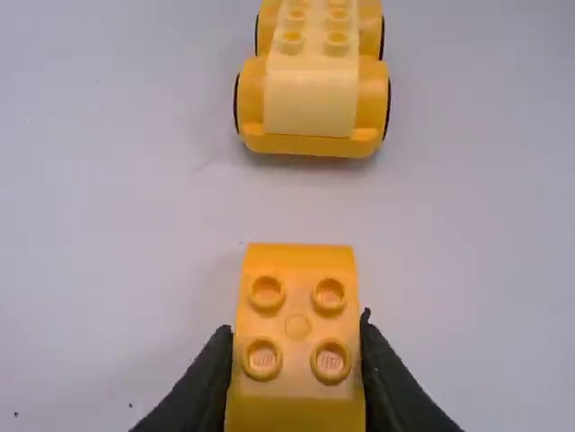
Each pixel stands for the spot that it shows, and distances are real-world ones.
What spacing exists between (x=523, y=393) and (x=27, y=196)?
0.187 metres

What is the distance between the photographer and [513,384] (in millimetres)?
99

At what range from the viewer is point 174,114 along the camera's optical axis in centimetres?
16.7

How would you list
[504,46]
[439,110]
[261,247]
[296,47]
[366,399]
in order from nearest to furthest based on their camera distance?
1. [366,399]
2. [261,247]
3. [296,47]
4. [439,110]
5. [504,46]

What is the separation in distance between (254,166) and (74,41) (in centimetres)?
15.3

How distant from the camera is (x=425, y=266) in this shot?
0.120m

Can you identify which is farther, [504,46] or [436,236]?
[504,46]

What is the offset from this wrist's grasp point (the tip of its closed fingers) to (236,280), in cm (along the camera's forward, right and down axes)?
(2.3, -2.0, -1.4)

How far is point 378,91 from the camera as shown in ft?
0.398

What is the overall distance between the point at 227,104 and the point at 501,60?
0.483 feet

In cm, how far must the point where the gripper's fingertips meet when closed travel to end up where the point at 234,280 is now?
3.5

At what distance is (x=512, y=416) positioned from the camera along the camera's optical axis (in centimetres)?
9.4

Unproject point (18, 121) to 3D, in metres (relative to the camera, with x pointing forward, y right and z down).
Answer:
(0.166, -0.133, -0.047)

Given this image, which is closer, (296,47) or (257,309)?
(257,309)

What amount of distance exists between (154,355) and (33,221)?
7.6cm

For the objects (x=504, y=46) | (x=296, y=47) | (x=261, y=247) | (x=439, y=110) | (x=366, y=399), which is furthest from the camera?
(x=504, y=46)

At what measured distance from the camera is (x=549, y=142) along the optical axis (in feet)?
0.497

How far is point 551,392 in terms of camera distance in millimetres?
97

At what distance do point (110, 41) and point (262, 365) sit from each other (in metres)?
0.211

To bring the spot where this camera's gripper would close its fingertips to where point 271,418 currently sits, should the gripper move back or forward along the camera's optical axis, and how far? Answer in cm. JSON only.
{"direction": "back", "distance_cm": 1.7}

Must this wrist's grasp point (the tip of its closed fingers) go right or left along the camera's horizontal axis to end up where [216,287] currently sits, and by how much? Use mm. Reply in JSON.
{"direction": "left", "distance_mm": 27}

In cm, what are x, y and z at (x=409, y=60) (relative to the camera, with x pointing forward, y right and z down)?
(18.7, 6.1, -8.5)

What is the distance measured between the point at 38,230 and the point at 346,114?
122mm

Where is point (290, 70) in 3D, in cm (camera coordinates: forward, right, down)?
(11.8, -0.2, -5.0)

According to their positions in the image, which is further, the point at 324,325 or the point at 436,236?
the point at 436,236

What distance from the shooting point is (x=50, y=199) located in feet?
0.459

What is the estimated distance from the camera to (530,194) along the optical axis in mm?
136
